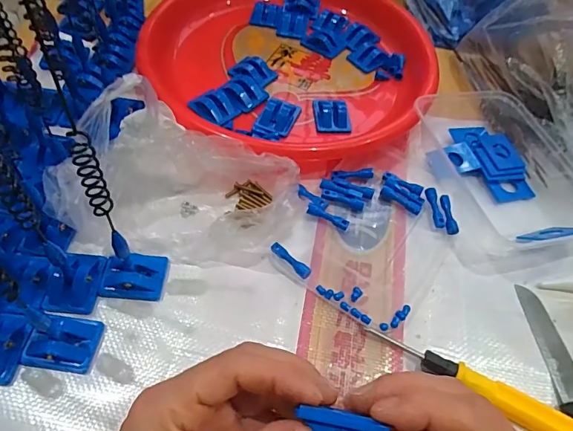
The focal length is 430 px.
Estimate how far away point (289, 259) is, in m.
0.32
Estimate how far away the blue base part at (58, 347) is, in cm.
27.9
